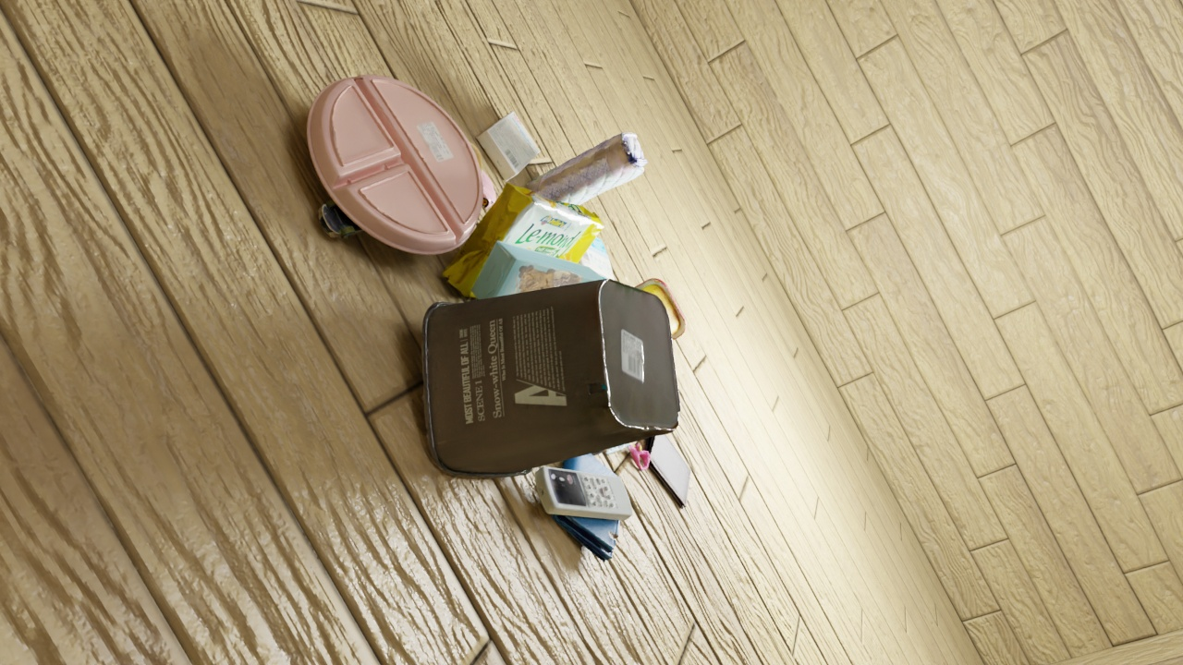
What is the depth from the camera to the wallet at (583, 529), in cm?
110.0
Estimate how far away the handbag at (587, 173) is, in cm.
143.9
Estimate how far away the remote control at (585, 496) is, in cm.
105.3
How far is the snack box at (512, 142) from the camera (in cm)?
142.2
